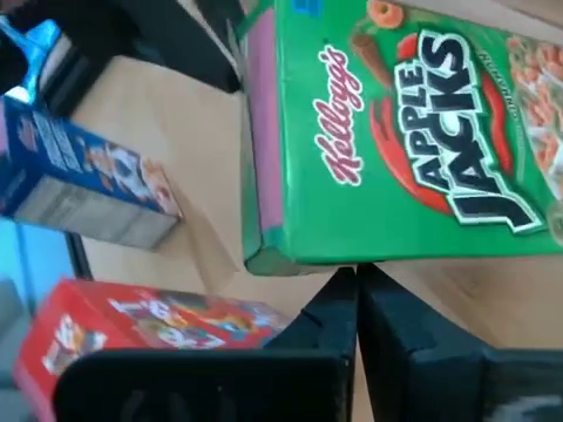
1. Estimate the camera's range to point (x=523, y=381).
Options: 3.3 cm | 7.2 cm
3.3 cm
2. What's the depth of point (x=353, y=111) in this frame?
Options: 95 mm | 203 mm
95 mm
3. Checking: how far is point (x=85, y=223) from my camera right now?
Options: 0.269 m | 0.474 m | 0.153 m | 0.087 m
0.269 m
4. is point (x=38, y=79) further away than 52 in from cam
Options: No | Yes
No
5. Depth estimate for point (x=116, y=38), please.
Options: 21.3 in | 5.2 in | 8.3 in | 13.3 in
5.2 in
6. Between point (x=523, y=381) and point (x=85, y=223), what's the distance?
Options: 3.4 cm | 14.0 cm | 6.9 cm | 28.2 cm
28.2 cm
